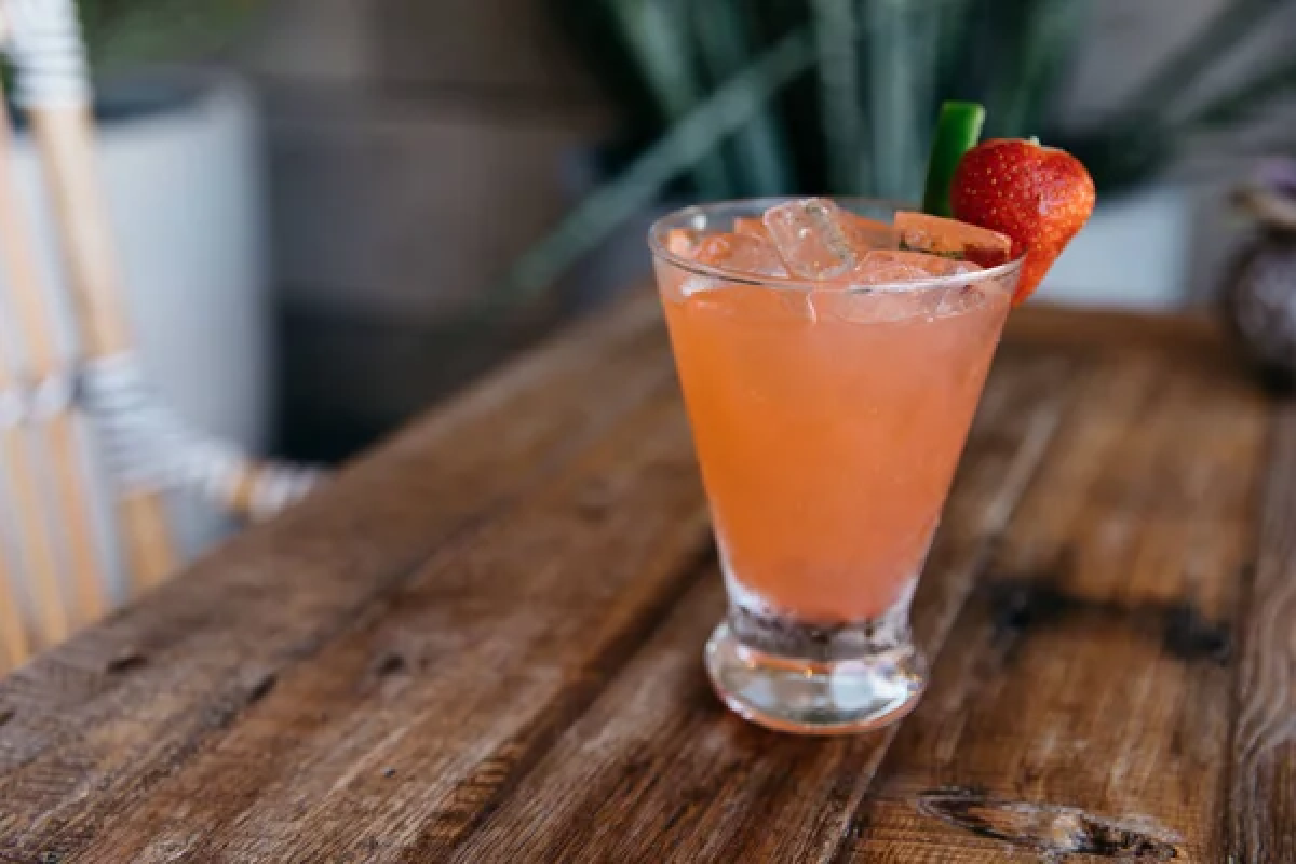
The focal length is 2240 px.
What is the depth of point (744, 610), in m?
0.563
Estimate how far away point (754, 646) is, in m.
0.561
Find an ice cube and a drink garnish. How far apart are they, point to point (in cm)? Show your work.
Ice cube: pixel (908, 266), depth ≈ 51.2 cm
Drink garnish: pixel (1001, 195), depth ≈ 51.9 cm
Gap in the image plane ≈ 2.8 cm
Depth gap = 51.9 − 51.2 = 0.7 cm
Straight-line distance = √(gap in the image plane² + depth gap²) = √(2.8² + 0.7²) = 2.9 cm
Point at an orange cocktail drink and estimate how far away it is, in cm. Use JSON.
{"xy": [824, 437], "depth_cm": 52.8}
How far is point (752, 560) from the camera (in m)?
0.555
